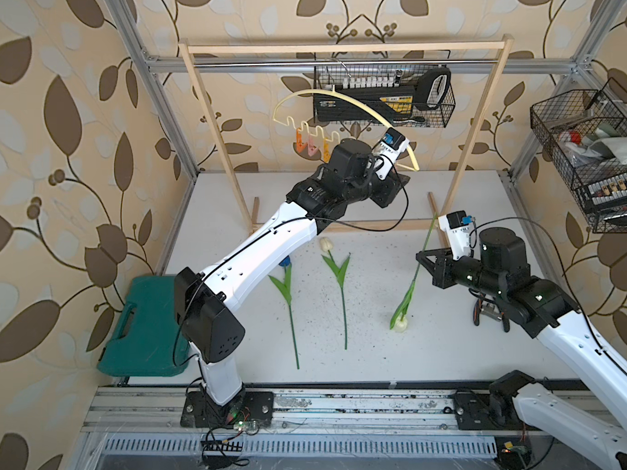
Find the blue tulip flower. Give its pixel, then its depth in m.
(286, 288), 0.933 m
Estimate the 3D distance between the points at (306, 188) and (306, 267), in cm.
49.3
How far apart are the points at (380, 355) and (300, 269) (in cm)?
32.1
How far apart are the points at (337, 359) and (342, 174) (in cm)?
51.7
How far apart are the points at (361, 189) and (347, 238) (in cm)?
46.0
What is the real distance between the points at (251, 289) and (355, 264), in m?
0.542
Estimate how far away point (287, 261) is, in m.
0.972
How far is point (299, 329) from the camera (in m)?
0.875
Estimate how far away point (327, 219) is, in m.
0.540
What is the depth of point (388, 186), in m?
0.645
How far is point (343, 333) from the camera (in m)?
0.872
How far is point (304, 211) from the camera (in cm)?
52.6
